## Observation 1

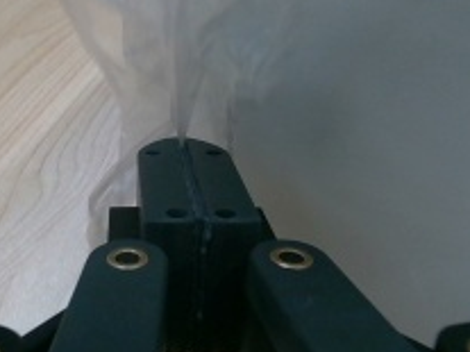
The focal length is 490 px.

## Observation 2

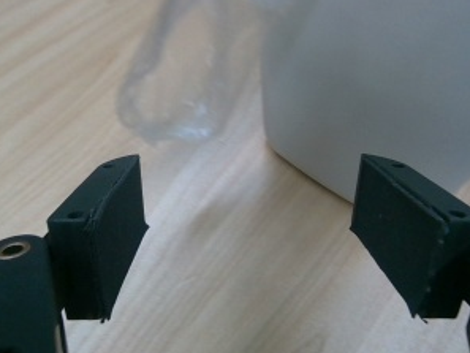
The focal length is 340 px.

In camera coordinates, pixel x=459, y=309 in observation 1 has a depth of 17.4 cm.
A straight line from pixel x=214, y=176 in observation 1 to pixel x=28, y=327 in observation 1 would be 10.3 cm long.
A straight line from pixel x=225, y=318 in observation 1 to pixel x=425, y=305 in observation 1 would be 10.9 cm long.
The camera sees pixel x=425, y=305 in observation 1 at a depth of 17.8 cm.
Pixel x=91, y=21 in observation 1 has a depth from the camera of 24.6 cm.
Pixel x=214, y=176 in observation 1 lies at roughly 10.8 cm from the camera.
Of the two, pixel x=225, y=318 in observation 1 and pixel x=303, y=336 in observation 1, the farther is pixel x=225, y=318 in observation 1.
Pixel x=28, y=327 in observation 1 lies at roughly 16.3 cm from the camera.
